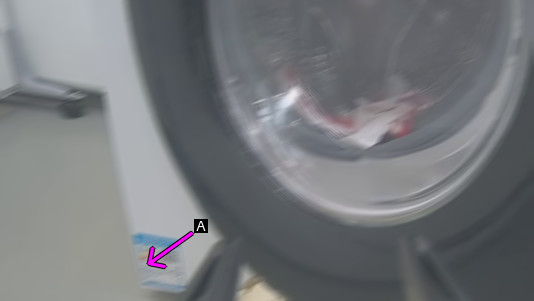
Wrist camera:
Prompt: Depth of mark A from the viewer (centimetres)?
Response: 56 centimeters

